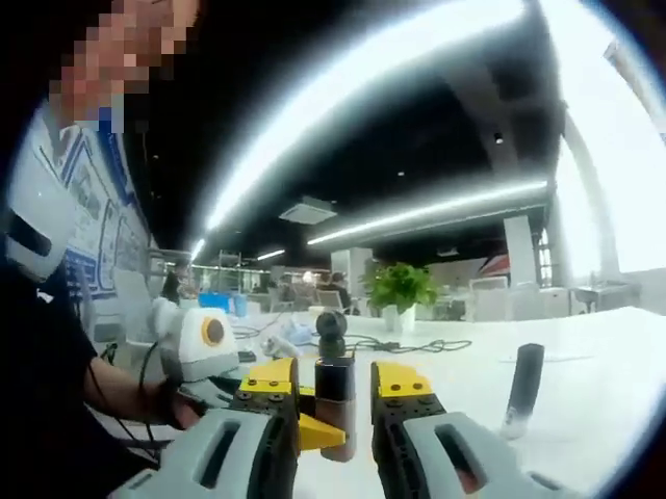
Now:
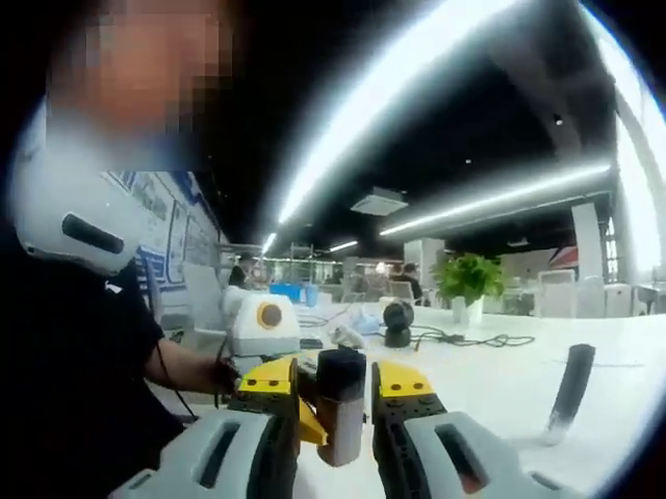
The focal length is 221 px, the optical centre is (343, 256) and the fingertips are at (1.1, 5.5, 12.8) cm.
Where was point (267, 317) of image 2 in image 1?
[212, 333]
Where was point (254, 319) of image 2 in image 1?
[199, 335]
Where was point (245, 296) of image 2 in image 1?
[185, 310]
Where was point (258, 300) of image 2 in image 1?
[201, 315]
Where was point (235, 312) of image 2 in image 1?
[178, 327]
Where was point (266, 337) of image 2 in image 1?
[213, 354]
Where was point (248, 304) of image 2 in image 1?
[191, 318]
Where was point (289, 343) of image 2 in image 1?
[232, 358]
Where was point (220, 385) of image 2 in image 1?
[151, 413]
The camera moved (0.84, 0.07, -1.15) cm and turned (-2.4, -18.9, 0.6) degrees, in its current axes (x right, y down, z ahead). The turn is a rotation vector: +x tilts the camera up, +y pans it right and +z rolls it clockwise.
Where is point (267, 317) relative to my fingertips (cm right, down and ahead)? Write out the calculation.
In image 1: (212, 333)
Lens distortion: too large to triangulate
Estimated depth ≈ 20.5 cm
Right of the camera ≈ -7.5 cm
Down from the camera ≈ 6.1 cm
From the fingertips = (right, down, depth) - fingertips = (-7.5, 6.1, 20.5) - (1.1, 5.5, 12.8) = (-8.6, 0.6, 7.7) cm
Would closing now pinch that exact spot? no
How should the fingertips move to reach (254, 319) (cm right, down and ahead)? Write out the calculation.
In image 1: (199, 335)
Lens distortion: too large to triangulate
Estimated depth ≈ 19.5 cm
Right of the camera ≈ -8.6 cm
Down from the camera ≈ 6.1 cm
From the fingertips = (right, down, depth) - fingertips = (-8.6, 6.1, 19.5) - (1.1, 5.5, 12.8) = (-9.7, 0.6, 6.7) cm
Would closing now pinch that exact spot? no
